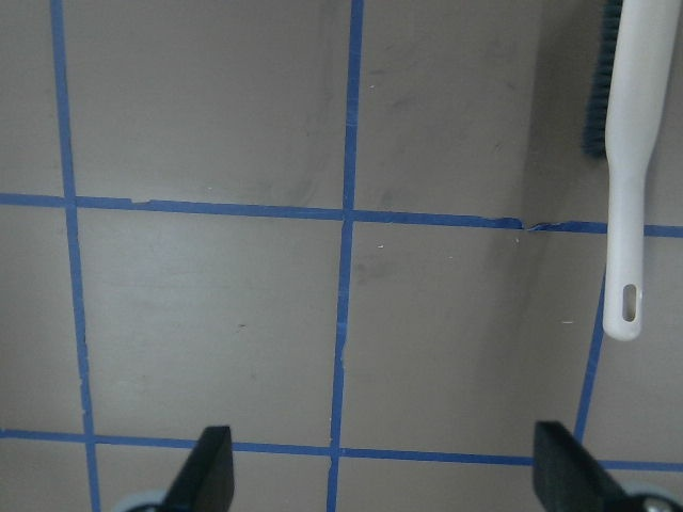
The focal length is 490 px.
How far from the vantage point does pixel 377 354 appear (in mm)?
467

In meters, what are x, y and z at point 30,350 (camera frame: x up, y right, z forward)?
(-0.094, -0.304, 0.471)

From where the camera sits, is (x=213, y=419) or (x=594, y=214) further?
(x=213, y=419)

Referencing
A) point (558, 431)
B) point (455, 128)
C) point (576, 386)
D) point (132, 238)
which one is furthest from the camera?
point (576, 386)

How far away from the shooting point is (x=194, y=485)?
0.112m

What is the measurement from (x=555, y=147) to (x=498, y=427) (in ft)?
0.887

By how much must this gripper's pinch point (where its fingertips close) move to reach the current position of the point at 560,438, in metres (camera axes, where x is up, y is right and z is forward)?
(0.010, 0.046, -0.028)

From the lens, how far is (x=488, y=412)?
1.576ft

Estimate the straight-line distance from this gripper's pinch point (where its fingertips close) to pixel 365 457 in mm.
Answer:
365

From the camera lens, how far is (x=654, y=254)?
1.444 ft

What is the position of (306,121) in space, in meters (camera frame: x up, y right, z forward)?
(0.111, -0.034, 0.415)

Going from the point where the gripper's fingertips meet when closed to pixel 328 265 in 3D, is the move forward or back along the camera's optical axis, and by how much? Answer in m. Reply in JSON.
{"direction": "forward", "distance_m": 0.286}

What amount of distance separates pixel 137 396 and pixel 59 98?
0.922 ft

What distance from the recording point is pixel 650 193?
1.400 feet

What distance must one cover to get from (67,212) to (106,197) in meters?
0.038

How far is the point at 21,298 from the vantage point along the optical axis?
458 millimetres

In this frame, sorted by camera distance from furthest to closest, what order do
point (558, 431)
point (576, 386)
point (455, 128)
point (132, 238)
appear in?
1. point (576, 386)
2. point (132, 238)
3. point (455, 128)
4. point (558, 431)

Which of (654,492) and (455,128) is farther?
(654,492)

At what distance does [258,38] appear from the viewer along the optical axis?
400mm

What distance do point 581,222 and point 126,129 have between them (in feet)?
1.316

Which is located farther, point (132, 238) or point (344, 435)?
point (344, 435)

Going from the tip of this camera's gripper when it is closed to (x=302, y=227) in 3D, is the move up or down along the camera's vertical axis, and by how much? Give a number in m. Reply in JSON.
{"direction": "up", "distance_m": 0.082}

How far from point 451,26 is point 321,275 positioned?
0.236 m

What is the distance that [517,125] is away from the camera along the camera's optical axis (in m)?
0.414

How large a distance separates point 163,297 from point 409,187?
24.5cm

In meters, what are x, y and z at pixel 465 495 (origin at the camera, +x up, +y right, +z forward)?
(-0.249, 0.121, 0.504)

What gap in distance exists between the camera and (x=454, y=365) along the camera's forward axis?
469 millimetres
